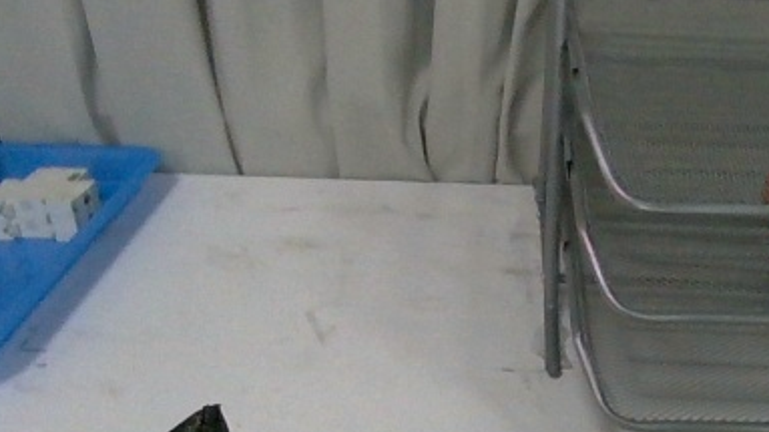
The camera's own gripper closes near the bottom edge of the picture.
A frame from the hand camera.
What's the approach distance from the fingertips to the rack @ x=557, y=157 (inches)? 15.0
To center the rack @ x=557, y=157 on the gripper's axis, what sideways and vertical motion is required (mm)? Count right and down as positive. 44, 130
